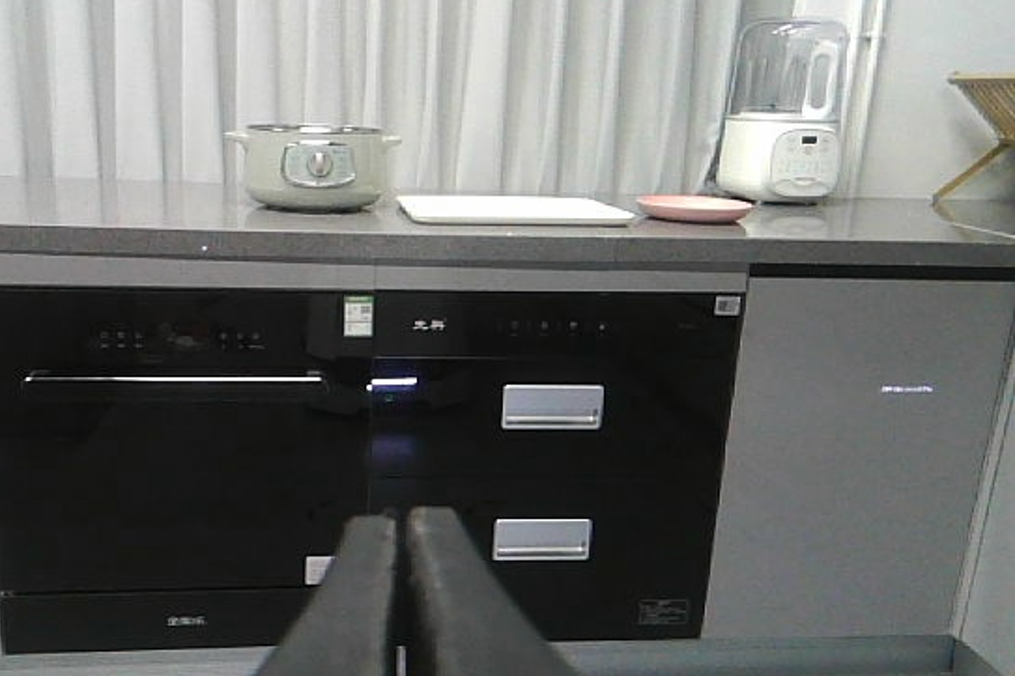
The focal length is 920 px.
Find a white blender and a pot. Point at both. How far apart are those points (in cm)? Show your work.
White blender: pixel (780, 148), depth ~ 178.5 cm
Pot: pixel (301, 167), depth ~ 153.7 cm
Offset across the image ~ 90.1 cm
Depth offset = 178.5 - 153.7 = 24.8 cm
Total distance = sqrt(offset across the image**2 + depth offset**2) = sqrt(90.1**2 + 24.8**2) = 93.5 cm
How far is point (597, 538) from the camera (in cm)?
154.9
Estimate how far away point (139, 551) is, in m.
1.487
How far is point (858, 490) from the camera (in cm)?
154.7
